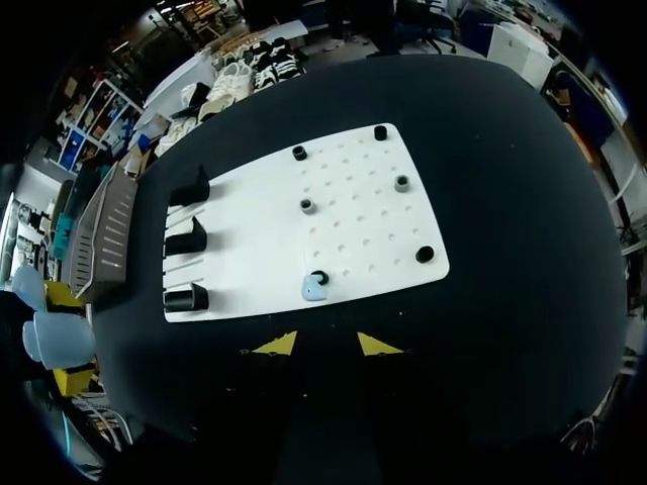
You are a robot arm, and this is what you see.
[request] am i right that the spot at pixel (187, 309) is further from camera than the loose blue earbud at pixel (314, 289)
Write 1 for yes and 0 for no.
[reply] 1
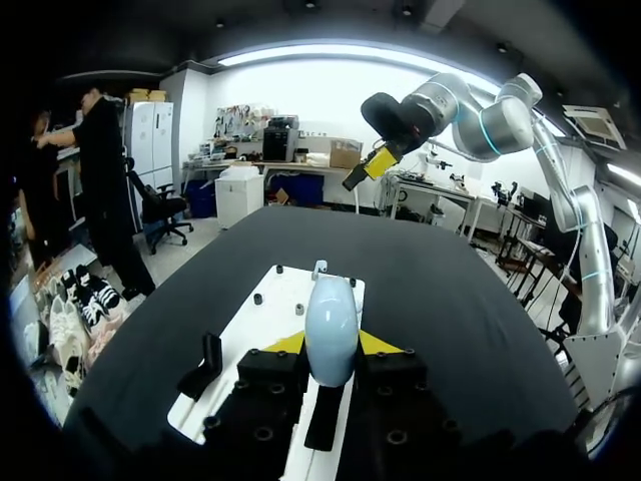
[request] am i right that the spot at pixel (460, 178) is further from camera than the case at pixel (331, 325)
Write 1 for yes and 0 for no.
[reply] 1
